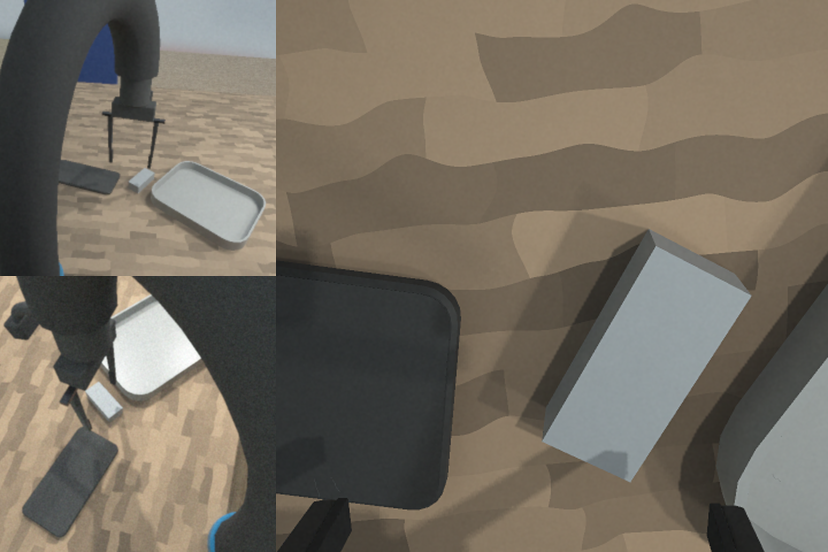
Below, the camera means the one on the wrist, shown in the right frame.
Which is closer to the camera if you compare the block at [641, 355] and pixel [321, 482]?
In the comparison between the block at [641, 355] and pixel [321, 482], the closer to the camera is the block at [641, 355].
Based on this photo, what's the distance between the block at [641, 355] and pixel [345, 77] in metres? Roughly is fine.
The Euclidean distance from the block at [641, 355] to pixel [345, 77] measures 0.11 m.
Work out how far pixel [646, 307] is from pixel [702, 219]. Use metres. Roughly is fine.
The Euclidean distance from pixel [646, 307] to pixel [702, 219] measures 0.03 m.
From where this photo was taken, how far away is pixel [646, 307] in metres? Roughly is fine.
In camera coordinates, pixel [646, 307] has a depth of 0.16 m.
How far is pixel [341, 83] from me, looking through this camera in metres? Roughly is fine.
The distance from the camera to pixel [341, 83] is 0.17 m.
What depth does the camera see pixel [613, 444] at in metres? Roughly is fine.
The range from the camera to pixel [613, 444] is 0.18 m.
